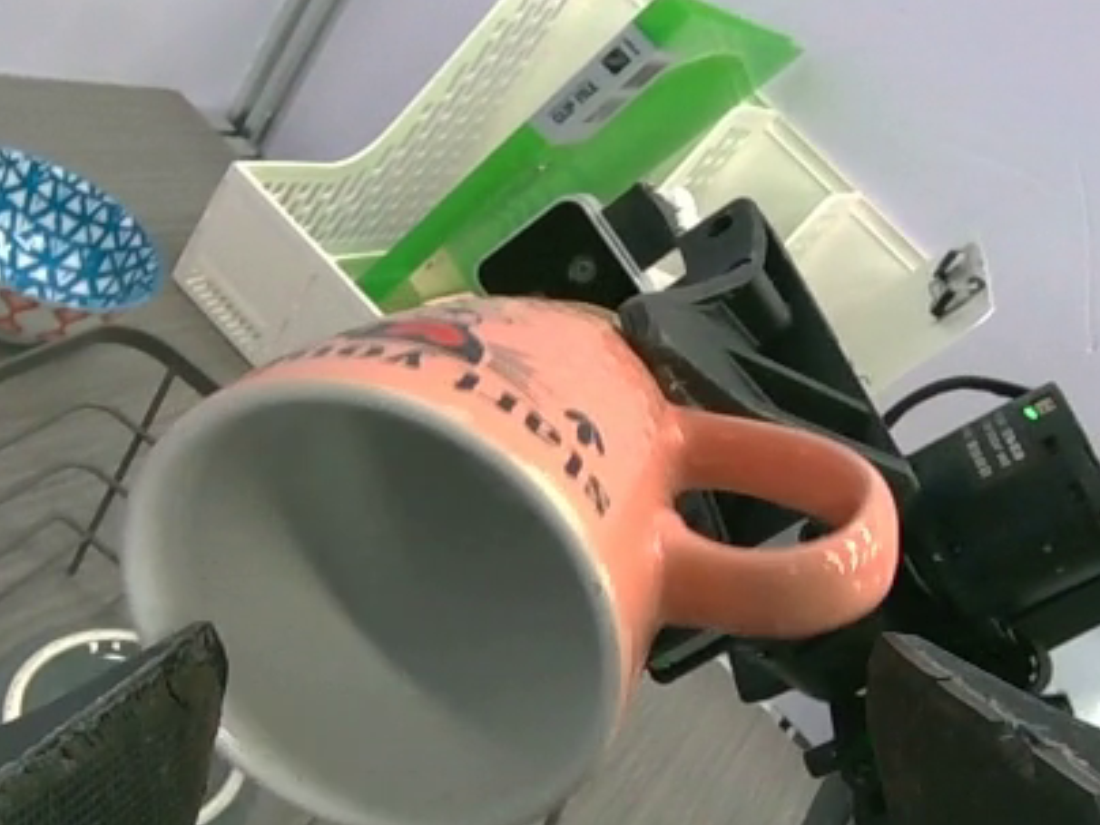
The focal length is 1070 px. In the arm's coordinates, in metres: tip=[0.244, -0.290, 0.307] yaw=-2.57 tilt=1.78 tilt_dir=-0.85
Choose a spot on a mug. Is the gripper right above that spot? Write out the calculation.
Mug: pixel (428, 540)
Spot straight below the gripper: (555, 656)
Error right in the picture ≈ -0.020 m
Error up in the picture ≈ 0.015 m
Picture right, in the arm's axes = (cos(yaw), sin(yaw)) = (cos(-2.57), sin(-2.57)) = (-0.841, -0.541)
Picture up, in the arm's axes = (-sin(yaw), cos(yaw)) = (0.541, -0.841)
Move = error right × picture right + error up × picture up = -0.020 × (-0.841, -0.541) + 0.015 × (0.541, -0.841) = (0.025, -0.002) m
New position = tip + move = (0.244, -0.290) + (0.025, -0.002) = (0.269, -0.292) m
Length of the move = √(0.025² + (-0.002)²) = 0.025 m
Lined up (within 0.02 m)? 0.025 ≥ 0.02, so no
